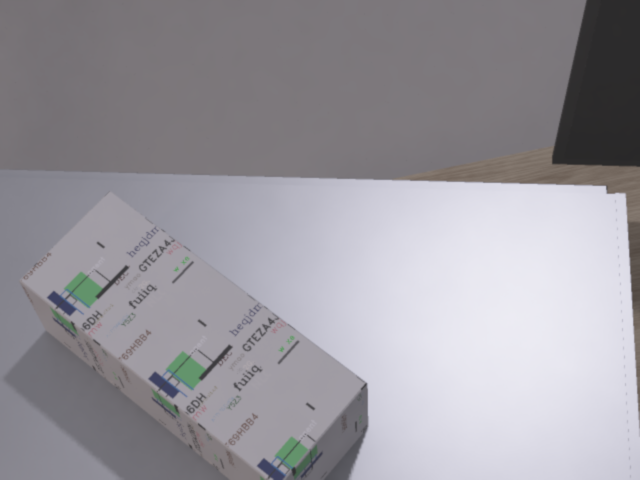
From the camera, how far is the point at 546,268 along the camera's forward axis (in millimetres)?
871

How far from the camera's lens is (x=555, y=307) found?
0.858 m

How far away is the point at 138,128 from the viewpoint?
2.386 m

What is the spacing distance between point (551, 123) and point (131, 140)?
2.424ft

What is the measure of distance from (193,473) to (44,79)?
1736 mm

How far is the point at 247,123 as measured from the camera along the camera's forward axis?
2.382 metres

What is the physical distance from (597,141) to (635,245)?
0.139 metres

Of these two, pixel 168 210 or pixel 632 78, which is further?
pixel 632 78

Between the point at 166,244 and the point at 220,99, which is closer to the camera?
the point at 166,244

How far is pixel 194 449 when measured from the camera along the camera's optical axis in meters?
0.818

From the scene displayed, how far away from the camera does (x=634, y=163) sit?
3.877ft

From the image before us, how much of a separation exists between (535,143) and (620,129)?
121.5 cm

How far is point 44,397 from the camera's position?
84.2 centimetres

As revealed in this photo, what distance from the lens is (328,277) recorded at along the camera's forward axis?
87.4 cm

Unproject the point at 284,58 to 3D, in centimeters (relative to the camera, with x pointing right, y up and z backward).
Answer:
(-6.4, 32.9, -244.4)

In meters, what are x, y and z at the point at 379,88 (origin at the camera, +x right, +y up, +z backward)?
(0.106, 0.271, -2.406)

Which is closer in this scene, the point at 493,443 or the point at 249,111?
the point at 493,443
